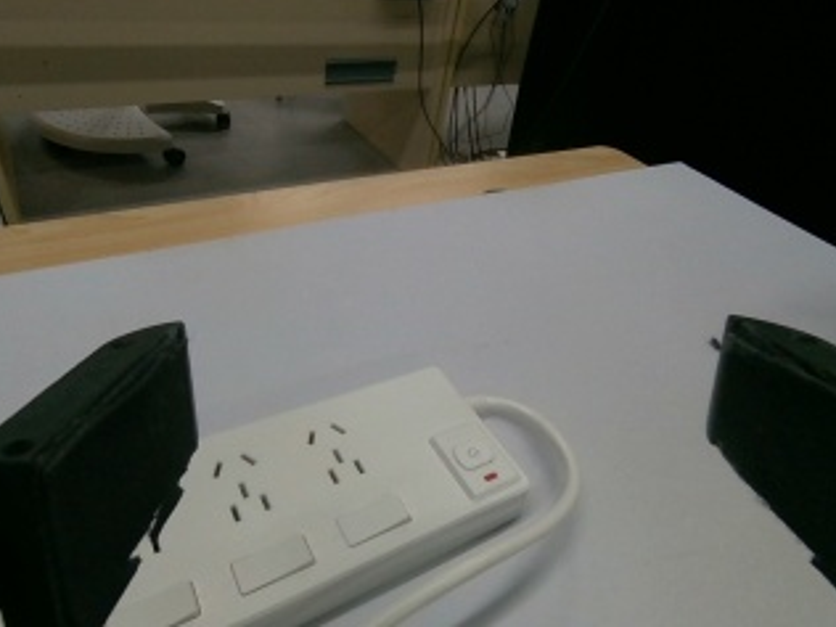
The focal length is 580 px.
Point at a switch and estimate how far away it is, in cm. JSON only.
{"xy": [284, 559], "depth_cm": 22.2}
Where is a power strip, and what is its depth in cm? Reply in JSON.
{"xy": [342, 490], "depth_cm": 25.0}
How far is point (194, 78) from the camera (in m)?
1.382
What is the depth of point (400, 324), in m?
0.382
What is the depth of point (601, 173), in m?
0.666
